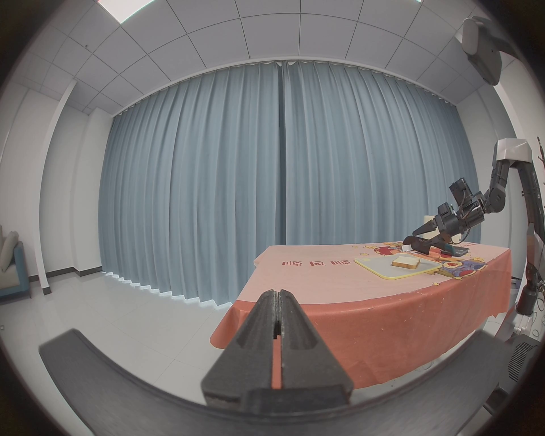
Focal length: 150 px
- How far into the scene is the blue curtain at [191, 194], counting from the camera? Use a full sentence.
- Relative to the camera, the blue curtain at [191, 194] sits at a depth of 53.9 inches.
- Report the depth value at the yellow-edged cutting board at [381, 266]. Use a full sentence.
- From where the picture was taken, the yellow-edged cutting board at [381, 266] is about 14.8 inches away.
